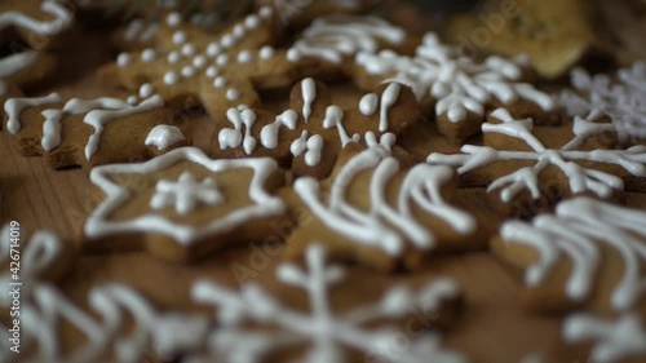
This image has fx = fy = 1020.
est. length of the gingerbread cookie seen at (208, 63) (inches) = 3.0
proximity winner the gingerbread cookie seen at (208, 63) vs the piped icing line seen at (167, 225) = piped icing line
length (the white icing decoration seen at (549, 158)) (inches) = 2.8
